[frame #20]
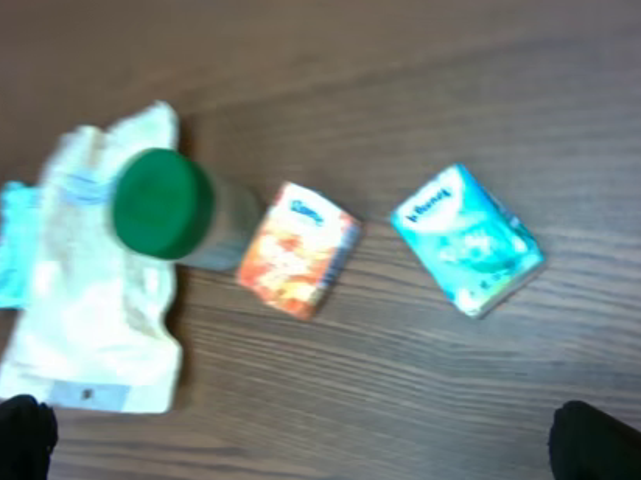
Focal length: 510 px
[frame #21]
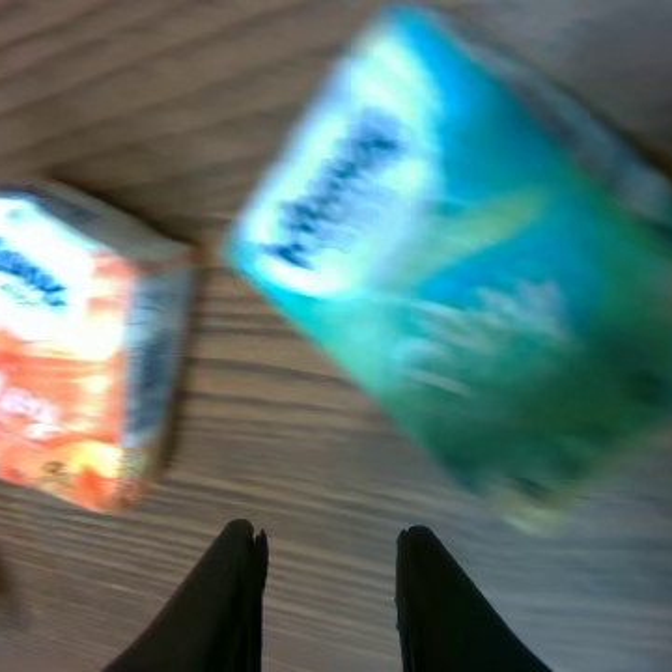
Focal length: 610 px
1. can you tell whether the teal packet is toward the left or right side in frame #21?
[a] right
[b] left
a
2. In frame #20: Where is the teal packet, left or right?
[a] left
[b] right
b
